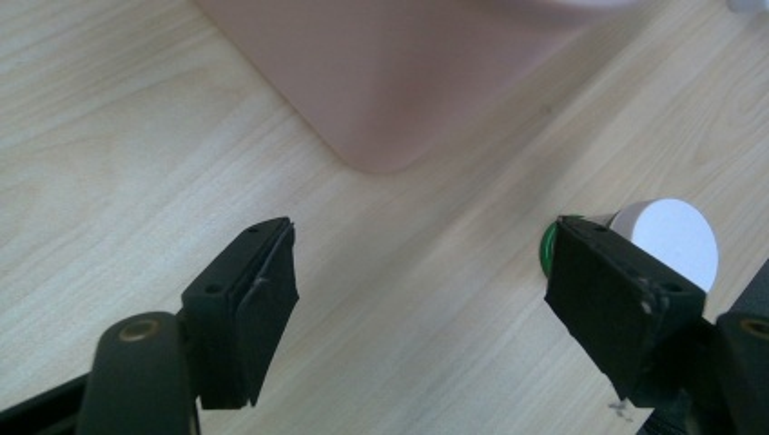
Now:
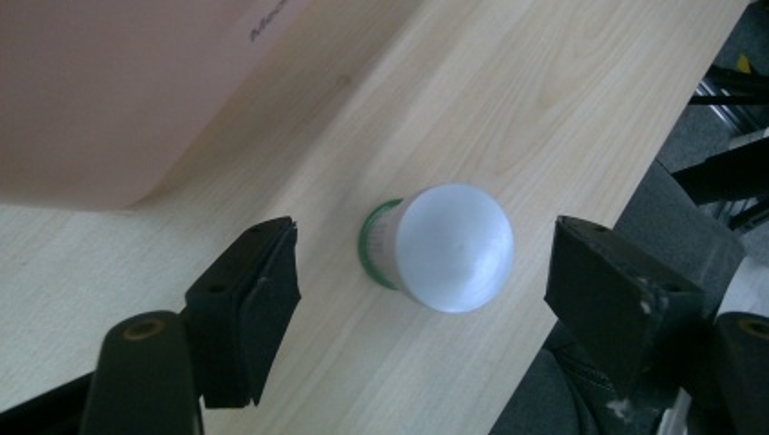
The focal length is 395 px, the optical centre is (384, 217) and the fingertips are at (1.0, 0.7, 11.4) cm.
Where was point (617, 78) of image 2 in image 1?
[764, 151]
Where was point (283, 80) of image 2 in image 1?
[501, 100]
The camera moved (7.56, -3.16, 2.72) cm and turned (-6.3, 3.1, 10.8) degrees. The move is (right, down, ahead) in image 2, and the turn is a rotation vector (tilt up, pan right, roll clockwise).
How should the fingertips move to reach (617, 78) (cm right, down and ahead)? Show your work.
Match in image 1: (764, 151)
Lens distortion: small
With the camera's turn undone = (764, 151) rotated by (6.3, -3.1, -10.8) degrees = (714, 42)
Disparity in x = 714 - 617 = 97 px
Pixels from centre = 714 - 384 = 330 px
Depth = (focal length · move right - pixels from centre · move ahead) / disparity = (395 · 7.56 - 330 · 2.72) / 97 = (2986.2 - 897.6) / 97 = 2088.6 / 97 = 21.5 cm
Right of the camera ≈ 12.8 cm
Down from the camera ≈ -7.7 cm
Offset = (right, down, depth) - fingertips = (12.8, -7.7, 21.5) - (1.0, 0.7, 11.4) = (11.8, -8.4, 10.1) cm
Between the fingers? no
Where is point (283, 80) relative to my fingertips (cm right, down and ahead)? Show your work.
Match in image 1: (501, 100)
Lens distortion: small
With the camera's turn undone = (501, 100) rotated by (6.3, -3.1, -10.8) degrees = (454, 34)
Disparity in x = 454 - 283 = 171 px
Pixels from centre = 454 - 384 = 70 px
Depth = (focal length · move right - pixels from centre · move ahead) / disparity = (395 · 7.56 - 70 · 2.72) / 171 = (2986.2 - 190.4) / 171 = 2795.8 / 171 = 16.3 cm
Right of the camera = (x - centre x) · depth / focal length = (283 - 384) · 16.3 / 395 = -4.2 cm
Down from the camera = (y - centre y) · depth / focal length = (80 - 217) · 16.3 / 395 = -5.7 cm
Offset = (right, down, depth) - fingertips = (-4.2, -5.7, 16.3) - (1.0, 0.7, 11.4) = (-5.2, -6.4, 4.9) cm
Between the fingers? no
